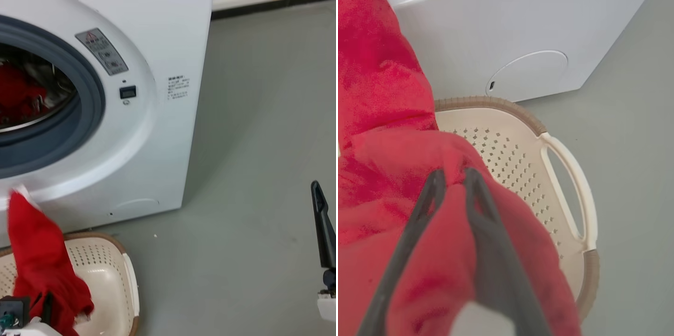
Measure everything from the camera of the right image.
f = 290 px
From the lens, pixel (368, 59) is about 19 cm away.
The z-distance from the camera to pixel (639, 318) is 41 cm.
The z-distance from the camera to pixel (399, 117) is 20 cm.
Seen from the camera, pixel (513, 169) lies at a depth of 37 cm.
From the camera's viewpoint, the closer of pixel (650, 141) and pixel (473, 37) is pixel (473, 37).
